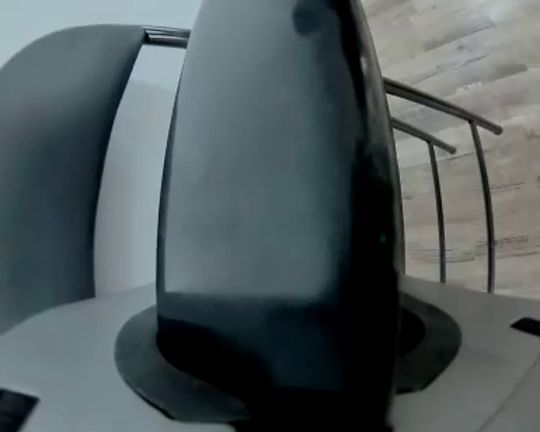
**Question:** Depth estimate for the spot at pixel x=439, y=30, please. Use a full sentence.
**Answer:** The spot at pixel x=439, y=30 has a depth from the camera of 41.1 cm.

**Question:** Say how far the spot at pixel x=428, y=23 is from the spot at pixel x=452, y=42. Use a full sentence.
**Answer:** A straight line from the spot at pixel x=428, y=23 to the spot at pixel x=452, y=42 would be 13.4 cm long.

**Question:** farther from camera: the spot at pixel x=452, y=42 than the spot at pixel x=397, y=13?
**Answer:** No.

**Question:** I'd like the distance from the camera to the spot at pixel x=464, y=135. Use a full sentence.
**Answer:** The spot at pixel x=464, y=135 appears at a camera distance of 43.8 cm.

